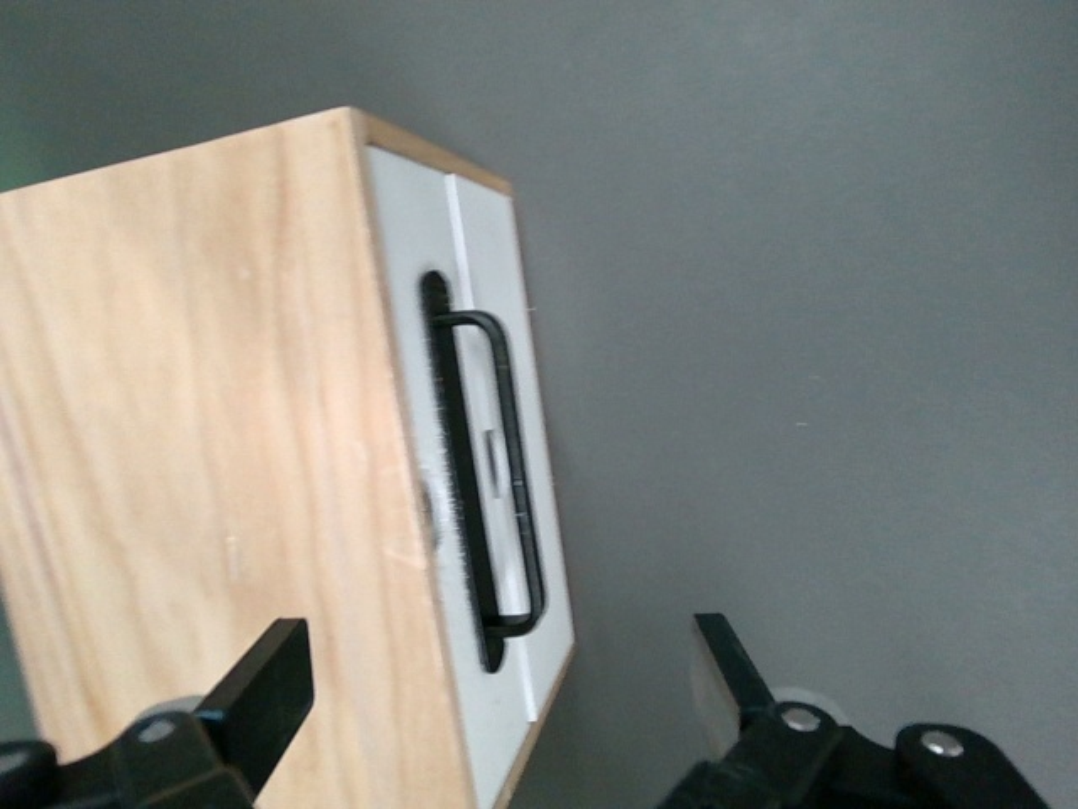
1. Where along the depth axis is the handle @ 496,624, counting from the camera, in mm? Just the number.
335
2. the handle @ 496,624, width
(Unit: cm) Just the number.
3.5
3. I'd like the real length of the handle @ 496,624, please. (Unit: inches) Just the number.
6.6
